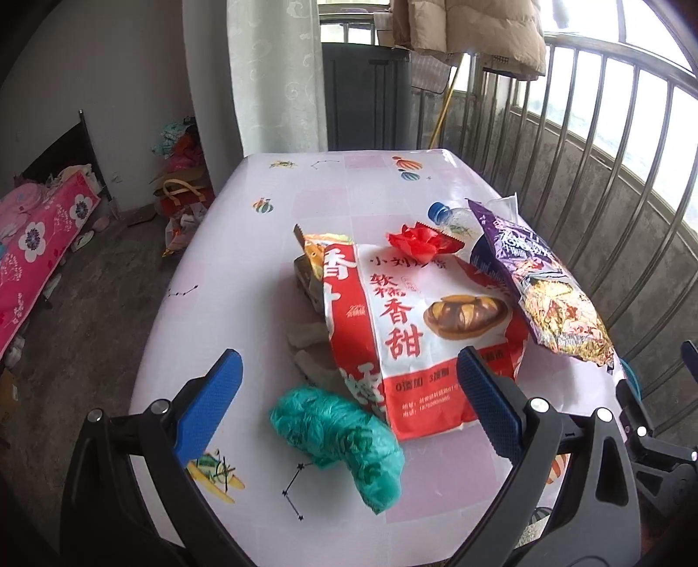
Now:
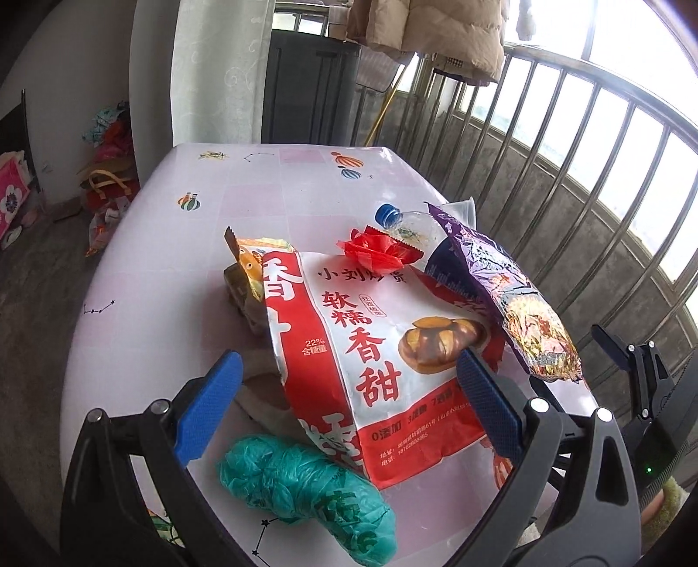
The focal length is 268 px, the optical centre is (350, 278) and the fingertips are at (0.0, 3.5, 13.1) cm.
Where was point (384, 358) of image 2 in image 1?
[410, 322]
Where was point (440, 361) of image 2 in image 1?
[459, 329]
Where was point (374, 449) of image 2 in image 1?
[397, 399]
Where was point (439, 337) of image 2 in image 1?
[461, 309]
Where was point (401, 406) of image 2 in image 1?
[422, 363]
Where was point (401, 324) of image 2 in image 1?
[430, 298]
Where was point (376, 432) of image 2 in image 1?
[400, 383]
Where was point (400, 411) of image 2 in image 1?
[421, 368]
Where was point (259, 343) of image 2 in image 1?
[319, 317]
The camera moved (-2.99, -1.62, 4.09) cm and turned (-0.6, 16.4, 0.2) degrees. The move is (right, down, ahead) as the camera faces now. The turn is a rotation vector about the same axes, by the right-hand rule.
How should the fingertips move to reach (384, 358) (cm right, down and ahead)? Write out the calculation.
Same point in image 1: (410, 322)
Lens distortion: small
With the camera's turn undone = (410, 322) rotated by (0.6, -16.4, -0.2) degrees = (332, 318)
Disparity in x = 332 - 384 = -52 px
Pixels from centre = 332 - 350 = -18 px
Depth = (focal length × move right - pixels from centre × move ahead) / disparity = (268 × (-2.99) - (-18) × 4.09) / (-52) = (-801.32 - (-73.62)) / (-52) = -727.7 / (-52) = 14.0 cm
Right of the camera ≈ 1.8 cm
Down from the camera ≈ 4.4 cm
From the fingertips = (right, down, depth) - fingertips = (1.8, 4.4, 14.0) - (0.0, 3.5, 13.1) = (1.8, 0.9, 0.9) cm
Between the fingers? maybe
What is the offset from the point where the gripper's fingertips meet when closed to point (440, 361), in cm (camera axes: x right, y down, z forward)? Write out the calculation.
Same point in image 1: (459, 329)
Lens distortion: small
With the camera's turn undone = (459, 329) rotated by (0.6, -16.4, -0.2) degrees = (377, 322)
Disparity in x = 377 - 440 = -63 px
Pixels from centre = 377 - 350 = 27 px
Depth = (focal length × move right - pixels from centre × move ahead) / disparity = (268 × (-2.99) - 27 × 4.09) / (-63) = (-801.32 - 110.43) / (-63) = -911.75 / (-63) = 14.5 cm
Right of the camera ≈ 5.2 cm
Down from the camera ≈ 4.9 cm
From the fingertips = (right, down, depth) - fingertips = (5.2, 4.9, 14.5) - (0.0, 3.5, 13.1) = (5.2, 1.4, 1.4) cm
Between the fingers? no
